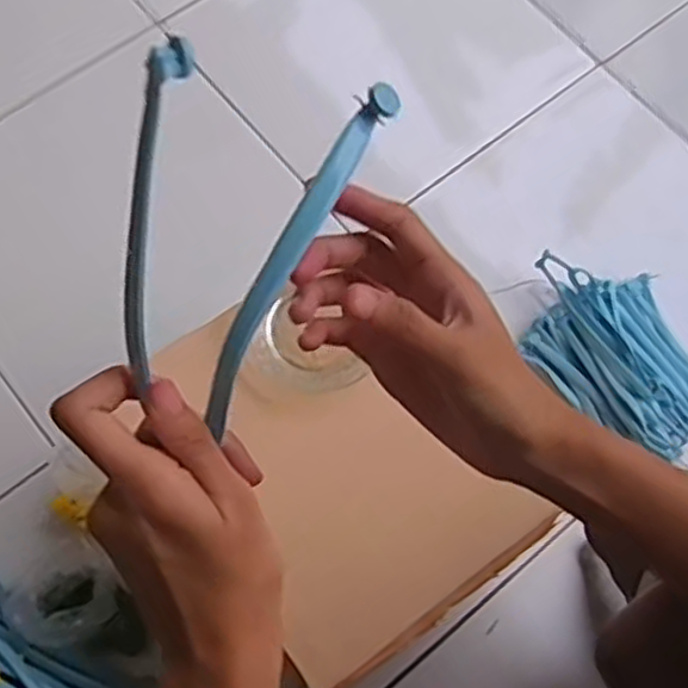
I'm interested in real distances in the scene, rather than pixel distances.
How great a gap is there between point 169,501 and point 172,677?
0.251 feet

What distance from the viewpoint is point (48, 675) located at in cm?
72.7

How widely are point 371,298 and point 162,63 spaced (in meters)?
0.101

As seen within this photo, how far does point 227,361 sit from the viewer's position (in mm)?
310

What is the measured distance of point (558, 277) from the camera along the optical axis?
33.70 inches

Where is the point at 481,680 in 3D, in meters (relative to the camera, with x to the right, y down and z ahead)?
(0.136, 0.331, 0.757)

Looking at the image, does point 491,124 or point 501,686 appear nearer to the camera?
point 501,686

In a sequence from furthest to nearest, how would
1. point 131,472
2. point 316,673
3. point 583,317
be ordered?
1. point 583,317
2. point 316,673
3. point 131,472

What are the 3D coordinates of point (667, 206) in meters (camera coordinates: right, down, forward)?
(0.406, -0.171, 0.978)

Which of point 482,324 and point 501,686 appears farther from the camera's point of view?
point 501,686

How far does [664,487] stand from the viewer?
0.321 meters

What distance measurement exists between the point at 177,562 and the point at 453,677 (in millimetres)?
563

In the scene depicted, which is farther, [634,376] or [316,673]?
[634,376]

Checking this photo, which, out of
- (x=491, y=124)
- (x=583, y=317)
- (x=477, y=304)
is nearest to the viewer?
(x=477, y=304)

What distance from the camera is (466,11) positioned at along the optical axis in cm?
104.9

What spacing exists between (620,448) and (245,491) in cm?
15.5

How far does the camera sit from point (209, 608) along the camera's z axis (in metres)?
0.301

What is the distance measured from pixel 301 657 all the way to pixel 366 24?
0.865 metres

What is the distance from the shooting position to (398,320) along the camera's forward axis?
292 millimetres

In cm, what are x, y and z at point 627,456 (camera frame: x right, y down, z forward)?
(12.0, 4.7, 32.3)

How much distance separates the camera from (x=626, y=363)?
803mm

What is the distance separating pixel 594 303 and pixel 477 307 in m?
0.555

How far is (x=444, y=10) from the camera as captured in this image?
41.83 inches
